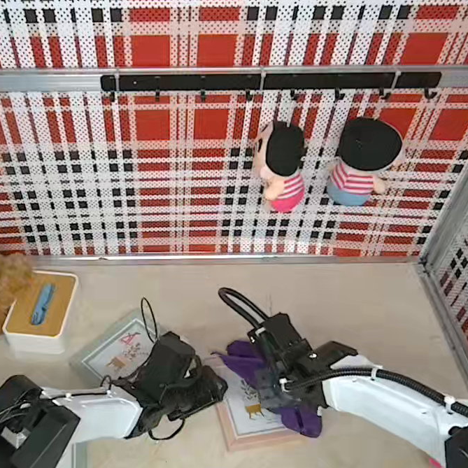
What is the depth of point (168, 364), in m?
0.76
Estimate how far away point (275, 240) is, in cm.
127.3
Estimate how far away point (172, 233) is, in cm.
125.7
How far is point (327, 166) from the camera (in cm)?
108.7
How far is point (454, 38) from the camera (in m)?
0.88
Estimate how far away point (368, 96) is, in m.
0.97
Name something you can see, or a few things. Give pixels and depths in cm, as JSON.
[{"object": "white box wooden lid", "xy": [19, 332], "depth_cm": 105.3}, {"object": "blue object on box", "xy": [47, 290], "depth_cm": 112.5}, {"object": "doll blue pants", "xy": [366, 145], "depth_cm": 94.2}, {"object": "black hook rail", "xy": [383, 80], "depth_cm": 90.1}, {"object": "doll pink striped shirt", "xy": [280, 148], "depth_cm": 95.9}]
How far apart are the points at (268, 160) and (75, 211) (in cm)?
46.8
